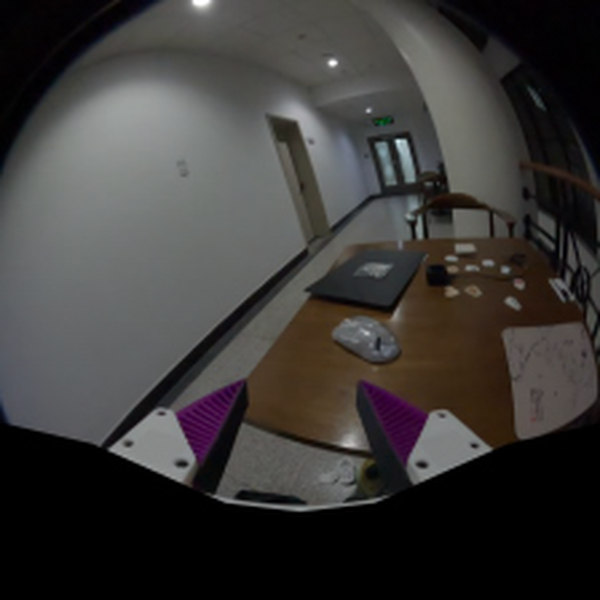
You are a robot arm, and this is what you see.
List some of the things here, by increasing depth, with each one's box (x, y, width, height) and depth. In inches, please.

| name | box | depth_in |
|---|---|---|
| small black box | [426, 265, 24, 22] | 17.9 |
| black laptop | [305, 249, 121, 62] | 22.2 |
| wooden chair | [407, 193, 110, 45] | 42.9 |

